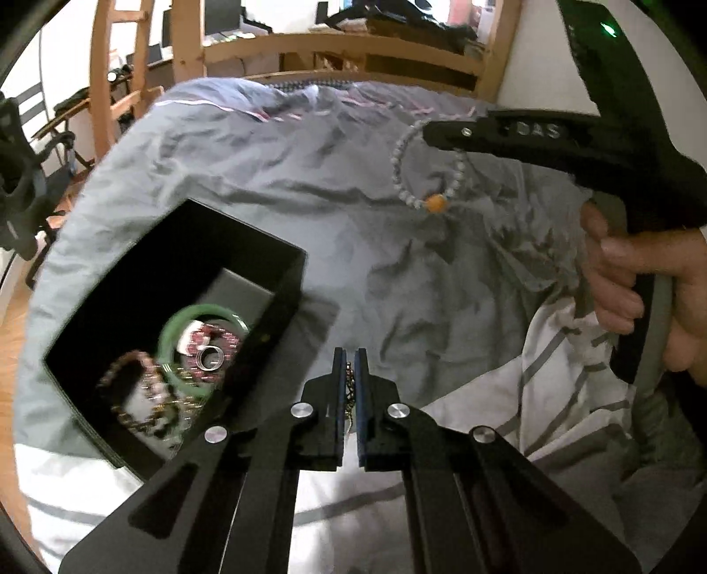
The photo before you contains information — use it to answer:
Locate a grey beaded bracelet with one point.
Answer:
(400, 152)

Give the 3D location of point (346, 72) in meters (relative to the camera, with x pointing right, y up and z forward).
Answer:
(-0.017, 0.708, 0.659)

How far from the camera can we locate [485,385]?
0.628 ft

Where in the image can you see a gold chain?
(350, 389)

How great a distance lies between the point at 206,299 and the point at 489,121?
0.232 metres

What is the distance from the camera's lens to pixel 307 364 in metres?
0.191

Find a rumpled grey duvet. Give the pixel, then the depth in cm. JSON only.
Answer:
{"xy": [354, 230], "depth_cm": 26.9}

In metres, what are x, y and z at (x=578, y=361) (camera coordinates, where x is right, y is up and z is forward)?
(0.222, -0.066, 0.192)

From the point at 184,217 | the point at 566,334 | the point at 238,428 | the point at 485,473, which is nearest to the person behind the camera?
the point at 485,473

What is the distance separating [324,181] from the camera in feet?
0.957

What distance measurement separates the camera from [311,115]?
0.423 m

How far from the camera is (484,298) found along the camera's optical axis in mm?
244

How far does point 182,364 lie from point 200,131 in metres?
0.322

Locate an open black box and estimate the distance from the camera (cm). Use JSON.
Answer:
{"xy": [283, 283], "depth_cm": 16.2}

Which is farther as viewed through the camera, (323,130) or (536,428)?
(323,130)

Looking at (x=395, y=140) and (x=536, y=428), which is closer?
(x=536, y=428)

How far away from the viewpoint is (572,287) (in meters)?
0.260

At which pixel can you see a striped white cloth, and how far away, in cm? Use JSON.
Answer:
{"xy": [553, 375], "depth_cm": 18.4}

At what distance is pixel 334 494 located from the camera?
13.2 centimetres

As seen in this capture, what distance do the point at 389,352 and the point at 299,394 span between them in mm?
74

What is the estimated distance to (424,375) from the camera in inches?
7.67

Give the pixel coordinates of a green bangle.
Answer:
[166, 340]

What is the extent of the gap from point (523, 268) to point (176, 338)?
1.104 feet
